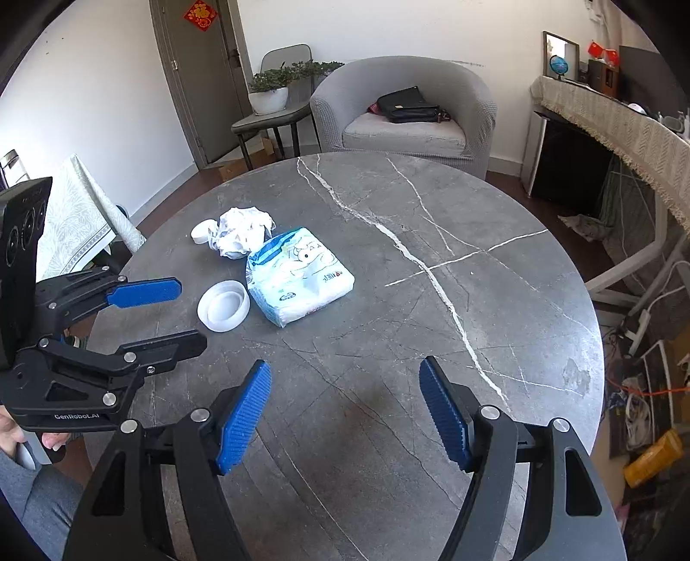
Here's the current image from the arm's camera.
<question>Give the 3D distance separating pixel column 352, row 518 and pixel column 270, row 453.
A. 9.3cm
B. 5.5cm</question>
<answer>B</answer>
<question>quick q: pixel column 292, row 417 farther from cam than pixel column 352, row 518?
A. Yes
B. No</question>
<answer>A</answer>
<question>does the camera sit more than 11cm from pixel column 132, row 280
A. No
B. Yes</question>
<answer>B</answer>
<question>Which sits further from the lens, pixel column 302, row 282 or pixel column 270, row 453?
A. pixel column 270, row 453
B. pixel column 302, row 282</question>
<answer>B</answer>
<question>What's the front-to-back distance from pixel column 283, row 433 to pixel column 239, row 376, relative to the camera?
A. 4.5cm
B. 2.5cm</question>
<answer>B</answer>
